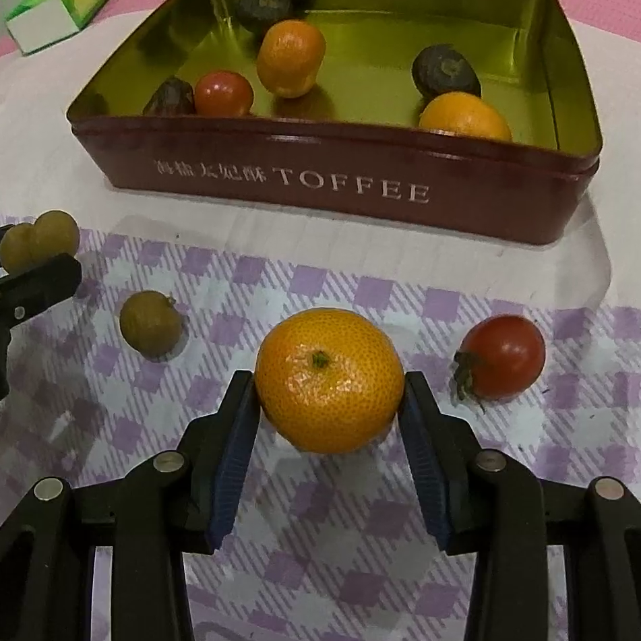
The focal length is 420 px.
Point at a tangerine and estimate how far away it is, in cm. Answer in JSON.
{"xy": [294, 47], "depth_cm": 18.2}
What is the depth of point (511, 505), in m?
0.062
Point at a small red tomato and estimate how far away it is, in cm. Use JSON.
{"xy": [499, 360], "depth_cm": 11.6}
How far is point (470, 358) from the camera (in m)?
0.121
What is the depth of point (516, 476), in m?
0.070
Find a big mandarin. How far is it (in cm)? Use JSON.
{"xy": [327, 370], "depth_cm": 10.2}
